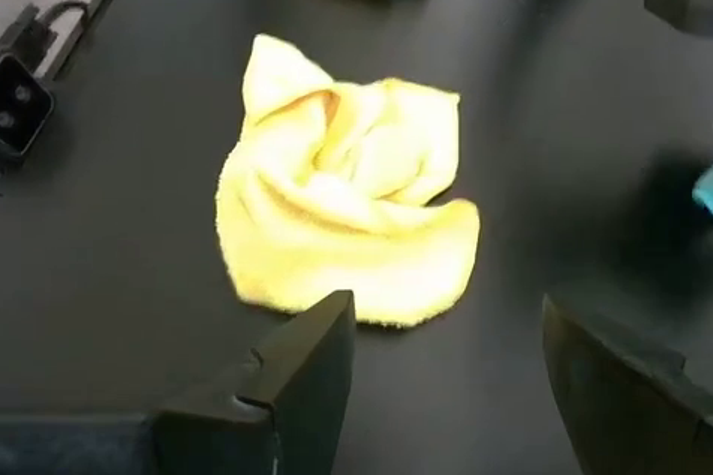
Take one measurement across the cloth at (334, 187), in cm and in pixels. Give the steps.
Real size ≈ 14.9 cm
Edges: (226, 161), (478, 222)
Size in pixels = √((478 − 226)² + (222 − 161)²) = 259 px
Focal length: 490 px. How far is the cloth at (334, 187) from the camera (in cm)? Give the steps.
Depth = focal length × real size / size in pixels = 490 × 14.9 / 259 = 28.2 cm
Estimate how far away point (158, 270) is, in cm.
26.1
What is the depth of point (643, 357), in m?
0.073
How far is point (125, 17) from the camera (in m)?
0.322
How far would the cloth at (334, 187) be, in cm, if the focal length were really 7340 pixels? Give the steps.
Depth = focal length × real size / size in pixels = 7340 × 14.9 / 259 = 422.3 cm
